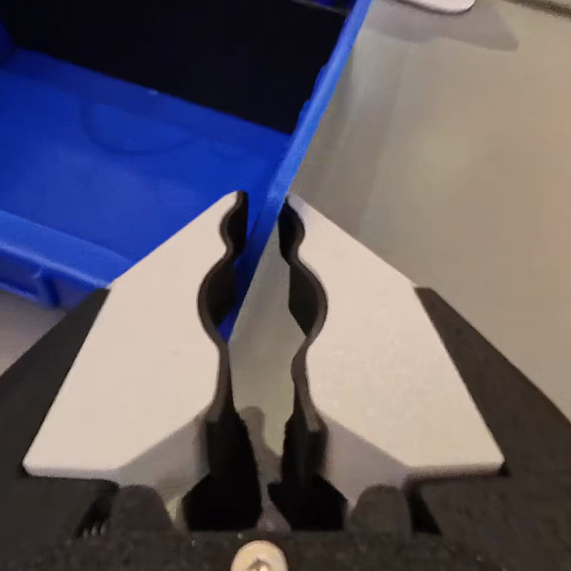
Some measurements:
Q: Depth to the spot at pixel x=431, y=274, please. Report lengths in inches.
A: 9.1
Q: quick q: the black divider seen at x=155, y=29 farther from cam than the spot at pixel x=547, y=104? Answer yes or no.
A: No
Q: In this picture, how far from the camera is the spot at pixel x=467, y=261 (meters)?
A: 0.238
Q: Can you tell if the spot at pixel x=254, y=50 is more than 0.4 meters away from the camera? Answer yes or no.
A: No
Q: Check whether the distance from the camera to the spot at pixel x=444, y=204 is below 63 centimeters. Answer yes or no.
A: Yes
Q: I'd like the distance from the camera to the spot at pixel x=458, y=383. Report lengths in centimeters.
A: 7.8
